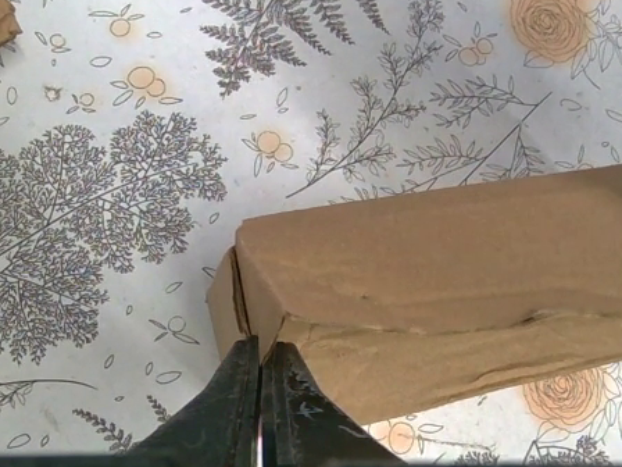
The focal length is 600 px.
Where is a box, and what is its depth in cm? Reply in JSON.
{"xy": [453, 293], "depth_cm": 14.3}
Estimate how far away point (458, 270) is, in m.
0.146
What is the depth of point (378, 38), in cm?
27.1
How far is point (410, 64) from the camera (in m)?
0.272
